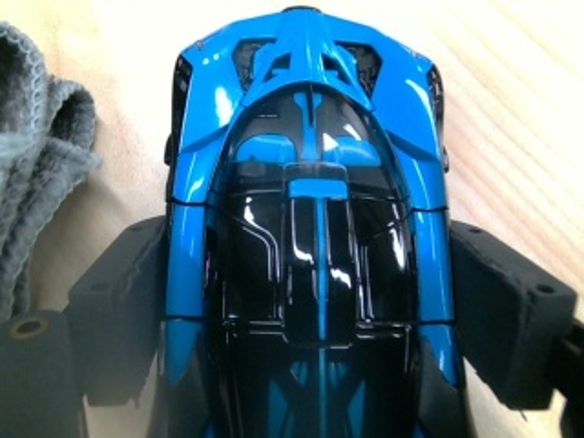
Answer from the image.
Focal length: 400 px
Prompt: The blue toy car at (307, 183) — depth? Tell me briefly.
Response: 3 inches, roughly.

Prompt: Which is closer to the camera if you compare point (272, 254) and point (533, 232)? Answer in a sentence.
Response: Point (272, 254) is nearer.

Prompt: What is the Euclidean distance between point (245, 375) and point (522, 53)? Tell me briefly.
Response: About 5 inches, straight-line.

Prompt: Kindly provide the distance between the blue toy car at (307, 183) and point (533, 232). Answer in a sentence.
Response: It comes to 3 inches.

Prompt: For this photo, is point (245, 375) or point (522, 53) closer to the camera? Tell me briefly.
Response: Point (245, 375), it seems.

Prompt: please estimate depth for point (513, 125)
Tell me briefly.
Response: Close to 5 inches.

